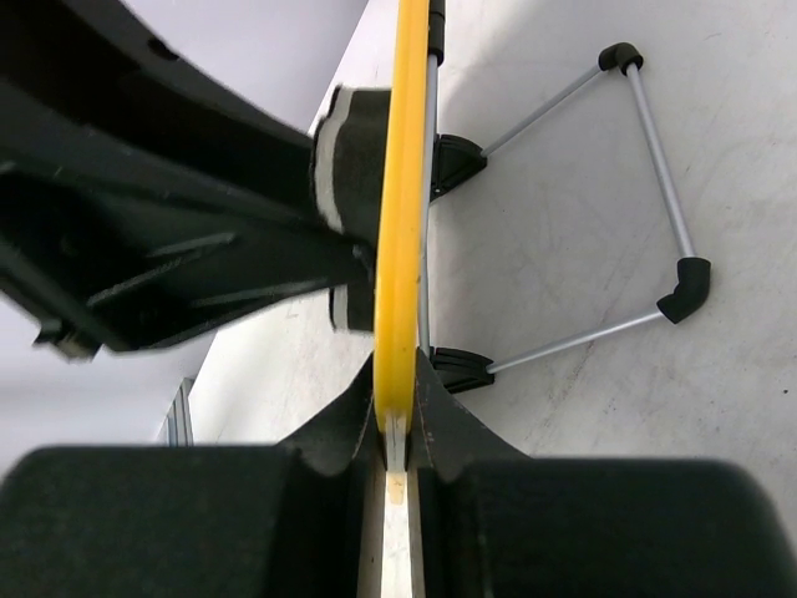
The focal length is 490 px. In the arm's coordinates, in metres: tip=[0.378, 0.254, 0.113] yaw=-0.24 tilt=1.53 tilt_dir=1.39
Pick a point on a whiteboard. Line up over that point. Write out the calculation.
Whiteboard: at (405, 187)
Where the gripper would land: (596, 437)
Gap right in the image ~ 0.059 m (measured parallel to the ground, though from here the point appears left of the landing spot)
Gap up in the image ~ -0.004 m
Image right, in the arm's axes = (cos(yaw), sin(yaw)) = (cos(-0.24), sin(-0.24)) = (0.971, -0.238)
Image up, in the arm's axes = (-sin(yaw), cos(yaw)) = (0.238, 0.971)
Move = gap right * image right + gap up * image up = 0.059 * (0.971, -0.238) + (-0.004) * (0.238, 0.971) = (0.056, -0.018) m
Target = tip + move = (0.378, 0.254) + (0.056, -0.018) = (0.434, 0.236) m
Distance to move = sqrt(0.056**2 + (-0.018)**2) = 0.059 m
Already lined up (within 0.02 m)? 0.059 >= 0.02, so no
